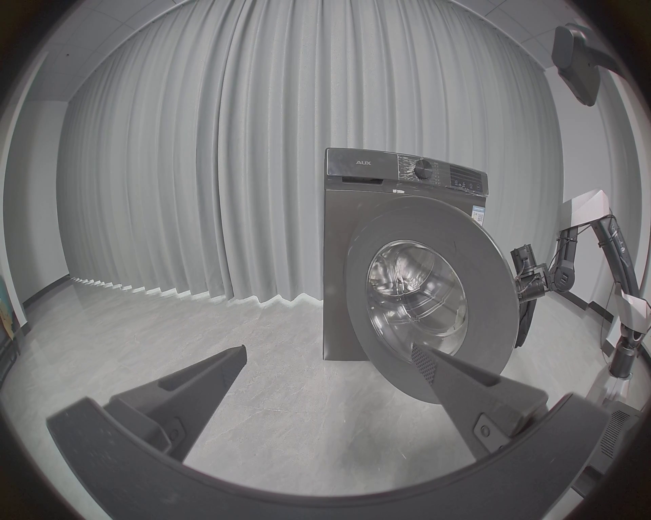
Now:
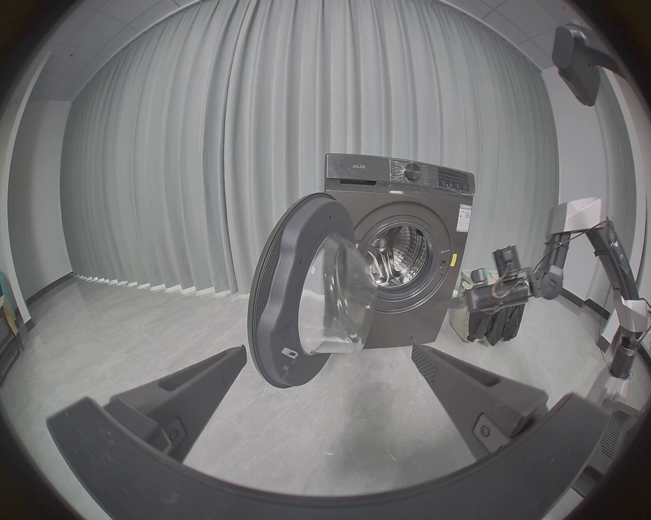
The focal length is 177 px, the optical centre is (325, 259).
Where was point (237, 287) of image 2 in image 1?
[233, 292]
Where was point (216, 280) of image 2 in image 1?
[211, 284]
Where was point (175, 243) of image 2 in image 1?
[169, 246]
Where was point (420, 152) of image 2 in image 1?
[425, 150]
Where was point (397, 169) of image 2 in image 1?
[406, 166]
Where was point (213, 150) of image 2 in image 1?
[207, 148]
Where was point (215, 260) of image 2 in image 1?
[209, 264]
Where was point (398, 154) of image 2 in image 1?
[405, 152]
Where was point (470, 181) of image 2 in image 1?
[483, 181]
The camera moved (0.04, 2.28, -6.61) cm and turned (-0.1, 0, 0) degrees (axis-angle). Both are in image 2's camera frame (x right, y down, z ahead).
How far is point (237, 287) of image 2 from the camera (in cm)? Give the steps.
In image 1: (233, 292)
Lens distortion: too large to triangulate
Estimated depth ≈ 122.8 cm
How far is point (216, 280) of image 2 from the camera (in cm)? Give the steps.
In image 1: (211, 284)
Lens distortion: too large to triangulate
Estimated depth ≈ 119.3 cm
